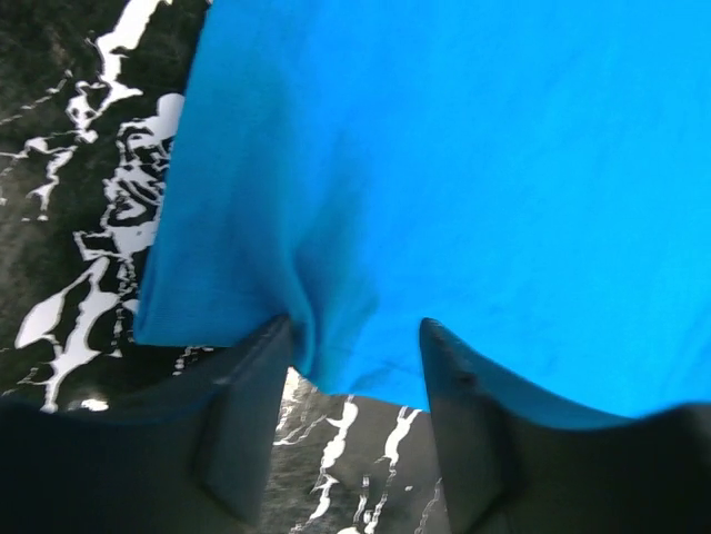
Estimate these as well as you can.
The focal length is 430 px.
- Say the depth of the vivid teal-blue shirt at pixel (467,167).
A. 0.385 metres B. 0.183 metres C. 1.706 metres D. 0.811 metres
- B. 0.183 metres
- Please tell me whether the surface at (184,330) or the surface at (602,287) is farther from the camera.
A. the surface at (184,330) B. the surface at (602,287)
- B. the surface at (602,287)
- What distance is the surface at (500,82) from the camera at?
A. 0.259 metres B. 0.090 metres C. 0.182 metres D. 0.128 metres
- C. 0.182 metres
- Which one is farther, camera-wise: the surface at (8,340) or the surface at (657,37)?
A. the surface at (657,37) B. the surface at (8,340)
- A. the surface at (657,37)
